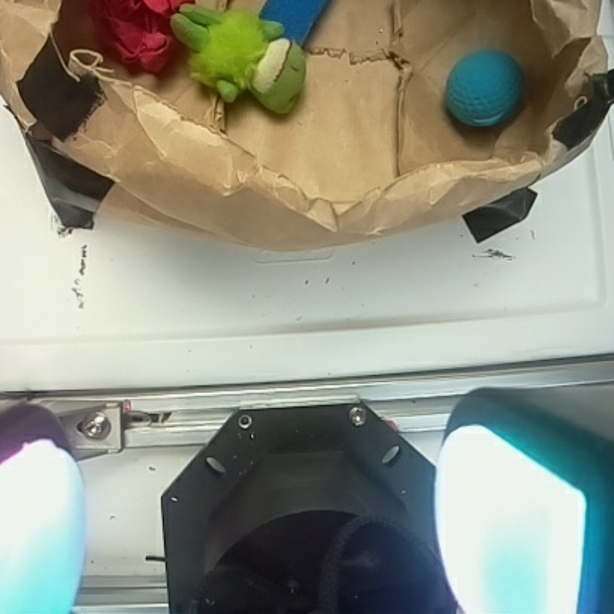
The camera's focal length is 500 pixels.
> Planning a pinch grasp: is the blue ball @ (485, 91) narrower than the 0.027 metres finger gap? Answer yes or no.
no
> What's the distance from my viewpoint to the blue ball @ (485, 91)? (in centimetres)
25.0 centimetres
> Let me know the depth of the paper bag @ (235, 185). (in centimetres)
15.7 centimetres
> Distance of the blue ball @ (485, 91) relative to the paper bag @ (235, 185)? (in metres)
0.170 metres
